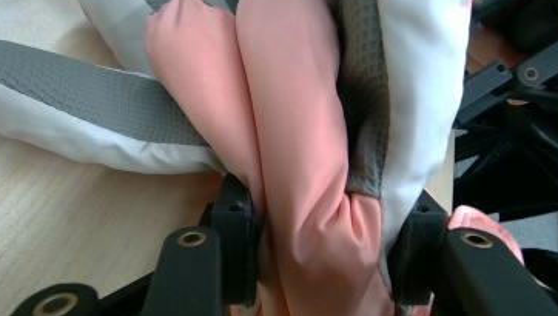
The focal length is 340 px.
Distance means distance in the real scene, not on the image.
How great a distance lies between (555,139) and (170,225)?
0.39 m

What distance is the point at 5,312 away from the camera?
9.0 centimetres

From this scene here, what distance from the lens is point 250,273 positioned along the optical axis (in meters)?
0.08

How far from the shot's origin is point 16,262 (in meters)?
0.10

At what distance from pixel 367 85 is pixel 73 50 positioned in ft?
0.36

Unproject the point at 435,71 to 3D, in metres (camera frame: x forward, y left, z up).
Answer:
(0.061, -0.029, 0.016)

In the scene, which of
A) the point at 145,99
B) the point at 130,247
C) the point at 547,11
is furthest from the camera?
the point at 547,11

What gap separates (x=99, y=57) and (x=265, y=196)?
9.2 cm

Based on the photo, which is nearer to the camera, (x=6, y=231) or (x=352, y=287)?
(x=352, y=287)

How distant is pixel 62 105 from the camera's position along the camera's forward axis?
7.7 centimetres

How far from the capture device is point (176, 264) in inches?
2.43

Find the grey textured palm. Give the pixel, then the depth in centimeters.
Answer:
(71, 94), 7.9 centimeters

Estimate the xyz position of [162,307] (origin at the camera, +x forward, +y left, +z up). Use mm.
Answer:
(51, 18, -23)

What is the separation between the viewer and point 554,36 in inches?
6.19

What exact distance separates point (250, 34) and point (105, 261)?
0.09m

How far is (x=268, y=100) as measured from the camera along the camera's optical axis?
7.1 centimetres

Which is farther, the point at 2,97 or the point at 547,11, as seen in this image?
the point at 547,11

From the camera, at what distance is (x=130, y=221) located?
115 mm
